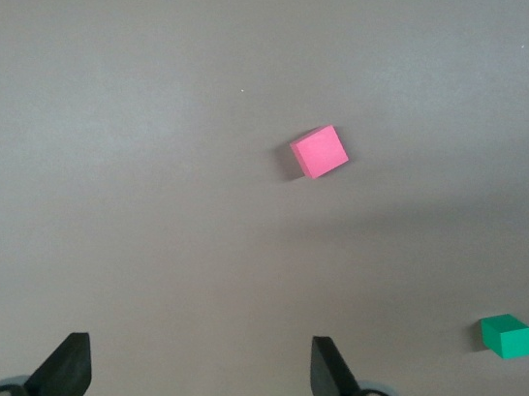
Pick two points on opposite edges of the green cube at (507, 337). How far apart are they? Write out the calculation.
Real size ≈ 7.1 cm
Edge pixels: (503, 314), (511, 357)
Size in the image = √((511 - 503)² + (357 - 314)²) = 44 px
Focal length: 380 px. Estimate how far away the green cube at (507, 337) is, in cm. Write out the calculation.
Distance = focal length × real size / size in the image = 380 × 7.1 / 44 = 61.3 cm
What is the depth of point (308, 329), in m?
0.673
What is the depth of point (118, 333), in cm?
68.5
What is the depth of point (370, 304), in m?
0.661
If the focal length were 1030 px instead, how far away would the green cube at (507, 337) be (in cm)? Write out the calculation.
Distance = focal length × real size / size in the image = 1030 × 7.1 / 44 = 166.2 cm
